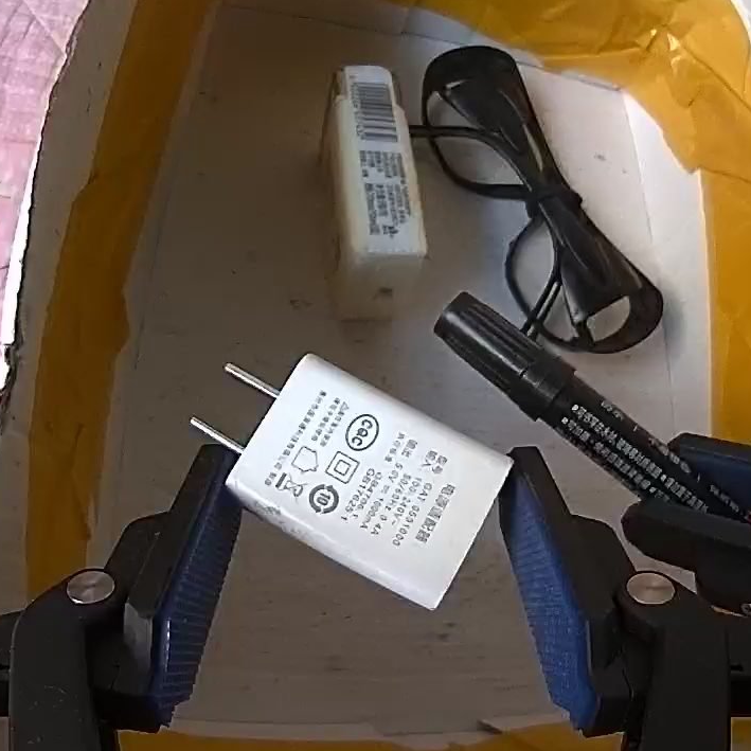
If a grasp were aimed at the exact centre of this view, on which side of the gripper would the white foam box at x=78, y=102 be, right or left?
left
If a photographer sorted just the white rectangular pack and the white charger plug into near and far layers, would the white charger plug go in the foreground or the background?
the foreground
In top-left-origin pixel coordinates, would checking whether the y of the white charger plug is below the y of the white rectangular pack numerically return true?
no
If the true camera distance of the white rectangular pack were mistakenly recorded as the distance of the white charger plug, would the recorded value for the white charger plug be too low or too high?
too high
